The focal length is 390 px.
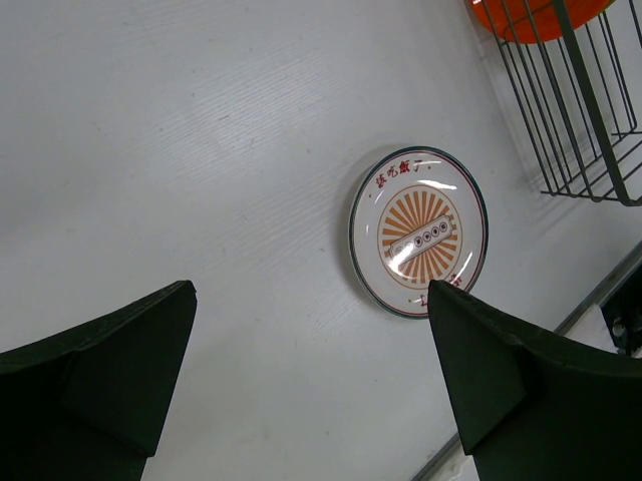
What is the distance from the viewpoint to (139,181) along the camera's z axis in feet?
1.008

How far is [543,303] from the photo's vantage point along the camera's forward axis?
51.2 centimetres

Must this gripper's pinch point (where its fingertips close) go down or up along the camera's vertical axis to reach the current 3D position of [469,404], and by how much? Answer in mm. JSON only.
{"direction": "down", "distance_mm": 28}

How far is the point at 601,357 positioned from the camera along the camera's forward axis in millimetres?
74

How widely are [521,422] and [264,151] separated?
0.308m

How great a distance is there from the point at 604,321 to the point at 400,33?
487 millimetres

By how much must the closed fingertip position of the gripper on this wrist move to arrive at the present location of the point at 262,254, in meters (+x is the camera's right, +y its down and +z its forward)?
(-0.049, -0.009, 0.201)

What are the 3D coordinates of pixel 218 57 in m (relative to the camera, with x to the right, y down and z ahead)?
(-0.089, -0.159, 0.329)

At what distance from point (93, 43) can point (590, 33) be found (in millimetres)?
602

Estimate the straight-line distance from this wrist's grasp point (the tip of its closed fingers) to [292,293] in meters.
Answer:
0.218

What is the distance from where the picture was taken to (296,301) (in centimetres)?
36.6

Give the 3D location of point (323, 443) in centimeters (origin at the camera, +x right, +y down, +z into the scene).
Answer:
(0.0, 19.4, 38.5)

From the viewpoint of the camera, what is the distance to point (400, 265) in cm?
40.9

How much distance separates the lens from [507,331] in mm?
92

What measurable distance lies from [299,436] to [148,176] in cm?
27.1

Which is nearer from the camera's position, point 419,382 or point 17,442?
point 17,442

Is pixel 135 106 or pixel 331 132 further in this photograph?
pixel 331 132

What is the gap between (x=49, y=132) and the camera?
28.2 centimetres

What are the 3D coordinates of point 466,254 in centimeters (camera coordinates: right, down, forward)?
(16.1, 0.9, 44.2)

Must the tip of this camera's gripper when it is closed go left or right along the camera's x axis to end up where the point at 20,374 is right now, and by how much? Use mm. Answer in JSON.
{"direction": "left", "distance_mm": 46}

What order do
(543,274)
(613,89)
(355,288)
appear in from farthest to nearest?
(613,89), (543,274), (355,288)

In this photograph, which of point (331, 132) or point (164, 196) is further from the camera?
point (331, 132)

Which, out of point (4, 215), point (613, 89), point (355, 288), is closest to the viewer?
point (4, 215)

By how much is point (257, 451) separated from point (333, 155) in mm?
284

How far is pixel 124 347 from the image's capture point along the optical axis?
0.100 m

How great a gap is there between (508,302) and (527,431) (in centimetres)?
44.7

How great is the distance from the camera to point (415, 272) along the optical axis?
16.42 inches
